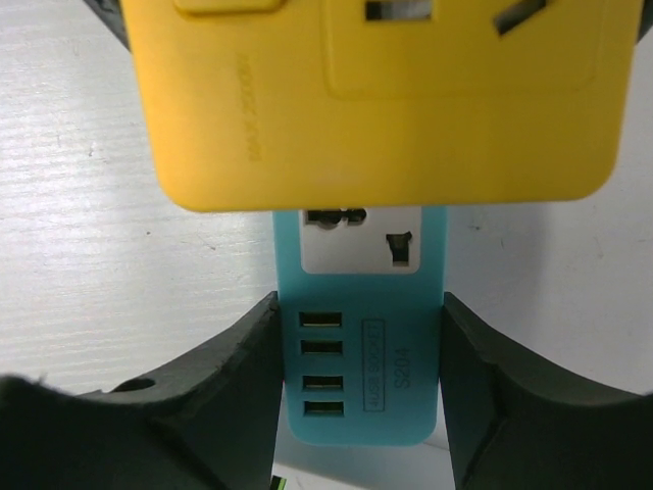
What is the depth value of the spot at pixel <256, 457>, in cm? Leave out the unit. 10.3
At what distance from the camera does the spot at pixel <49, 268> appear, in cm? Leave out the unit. 17.3
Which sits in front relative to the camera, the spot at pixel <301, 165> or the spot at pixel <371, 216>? spot at pixel <301, 165>
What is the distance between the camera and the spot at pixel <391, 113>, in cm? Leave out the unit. 7.0
